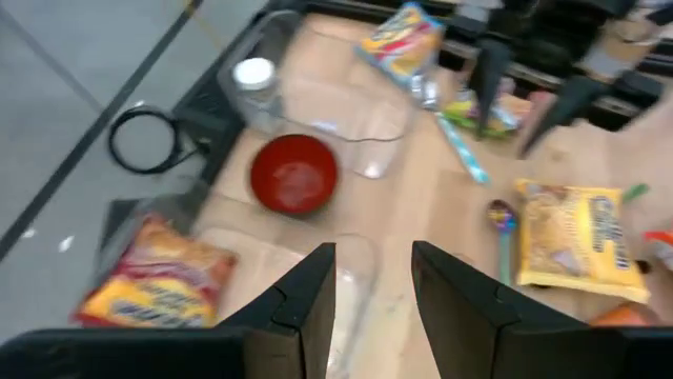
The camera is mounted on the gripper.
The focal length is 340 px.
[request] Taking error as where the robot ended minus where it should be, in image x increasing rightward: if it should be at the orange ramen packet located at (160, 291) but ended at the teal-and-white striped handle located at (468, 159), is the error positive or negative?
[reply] Positive
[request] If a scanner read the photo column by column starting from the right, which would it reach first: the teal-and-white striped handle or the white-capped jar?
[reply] The teal-and-white striped handle
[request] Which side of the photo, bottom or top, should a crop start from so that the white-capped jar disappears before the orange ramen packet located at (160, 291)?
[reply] Top
